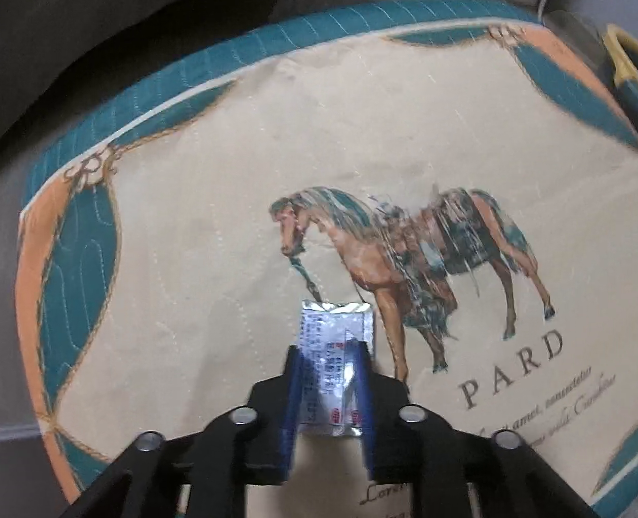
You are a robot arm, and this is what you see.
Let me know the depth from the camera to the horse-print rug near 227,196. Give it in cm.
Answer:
15.6
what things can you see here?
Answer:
a small shiny foil packet, a mat with a horse printed on it, a black gripper, and part of something yellow at the right edge.
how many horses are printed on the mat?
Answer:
just one
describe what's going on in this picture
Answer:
a black two-fingered gripper is positioned around a small silvery packet with printed text. beneath it is a cream mat with a teal and orange border and a brown animal illustration. the surface around the mat is dark grey.
